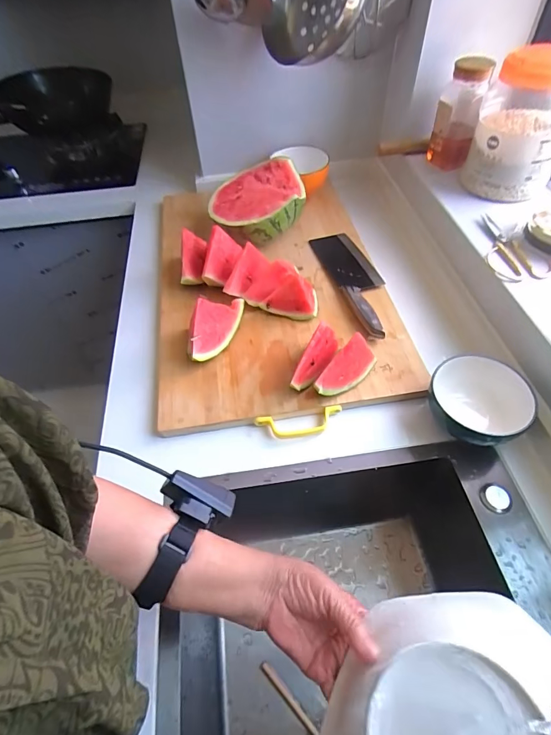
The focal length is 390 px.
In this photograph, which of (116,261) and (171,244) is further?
(116,261)

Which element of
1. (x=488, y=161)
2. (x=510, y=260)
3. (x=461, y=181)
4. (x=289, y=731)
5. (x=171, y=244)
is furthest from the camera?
(x=171, y=244)

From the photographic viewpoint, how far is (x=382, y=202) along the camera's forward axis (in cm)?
99.0

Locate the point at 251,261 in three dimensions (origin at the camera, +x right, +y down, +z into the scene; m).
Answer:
(-0.040, -0.174, 0.646)

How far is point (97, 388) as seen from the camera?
133.8 cm

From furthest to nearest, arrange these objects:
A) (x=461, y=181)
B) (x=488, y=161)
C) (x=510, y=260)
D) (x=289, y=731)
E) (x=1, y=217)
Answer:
(x=1, y=217) → (x=461, y=181) → (x=488, y=161) → (x=510, y=260) → (x=289, y=731)

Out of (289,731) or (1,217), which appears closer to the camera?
(289,731)

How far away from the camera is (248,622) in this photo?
1.143ft

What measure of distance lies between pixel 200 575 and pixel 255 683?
309 mm

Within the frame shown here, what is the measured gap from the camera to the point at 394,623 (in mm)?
331

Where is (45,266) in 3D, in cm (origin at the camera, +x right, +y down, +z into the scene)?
(-64.6, -28.3, 110.0)

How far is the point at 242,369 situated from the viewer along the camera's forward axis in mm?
599

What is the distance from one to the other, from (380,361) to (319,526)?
274 mm

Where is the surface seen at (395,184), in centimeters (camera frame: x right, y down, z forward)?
(27.9, -42.6, 90.9)

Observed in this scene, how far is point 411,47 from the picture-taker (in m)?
0.775

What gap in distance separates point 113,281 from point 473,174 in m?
0.963

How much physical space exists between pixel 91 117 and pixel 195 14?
0.499m

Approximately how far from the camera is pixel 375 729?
0.273m

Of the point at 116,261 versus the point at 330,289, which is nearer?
the point at 330,289

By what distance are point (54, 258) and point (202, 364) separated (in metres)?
0.756

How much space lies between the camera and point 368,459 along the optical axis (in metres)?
0.522

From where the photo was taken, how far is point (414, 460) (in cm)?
52.4

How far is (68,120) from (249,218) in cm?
78.9
